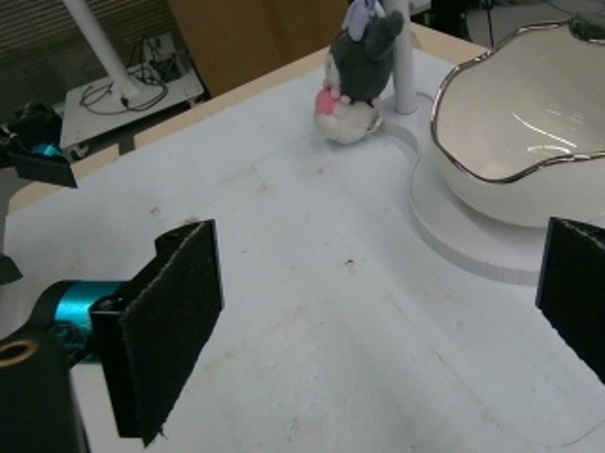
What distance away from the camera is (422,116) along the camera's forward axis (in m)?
0.375

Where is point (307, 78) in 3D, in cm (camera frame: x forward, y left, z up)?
(51.9, -0.7, 18.8)

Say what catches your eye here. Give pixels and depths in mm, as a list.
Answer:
- toy (358, 65): 333 mm

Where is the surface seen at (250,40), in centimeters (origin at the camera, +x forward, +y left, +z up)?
(180.6, 22.3, 81.2)

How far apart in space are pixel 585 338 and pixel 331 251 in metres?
0.227

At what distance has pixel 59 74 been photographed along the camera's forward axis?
2.282 meters

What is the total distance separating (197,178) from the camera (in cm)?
42.5

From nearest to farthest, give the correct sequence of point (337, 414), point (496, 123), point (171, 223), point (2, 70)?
point (337, 414) < point (496, 123) < point (171, 223) < point (2, 70)

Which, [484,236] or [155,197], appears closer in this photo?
[484,236]

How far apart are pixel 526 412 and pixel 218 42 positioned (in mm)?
1876

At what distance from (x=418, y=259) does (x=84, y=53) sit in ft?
8.265

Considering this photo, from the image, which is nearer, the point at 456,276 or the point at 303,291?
the point at 456,276

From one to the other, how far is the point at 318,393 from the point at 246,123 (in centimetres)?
33.2

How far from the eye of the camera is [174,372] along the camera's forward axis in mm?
80

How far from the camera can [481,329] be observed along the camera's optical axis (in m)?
0.233

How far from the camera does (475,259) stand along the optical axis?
0.253 m

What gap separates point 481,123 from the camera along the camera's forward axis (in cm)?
28.4

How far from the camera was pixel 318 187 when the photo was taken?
1.192ft
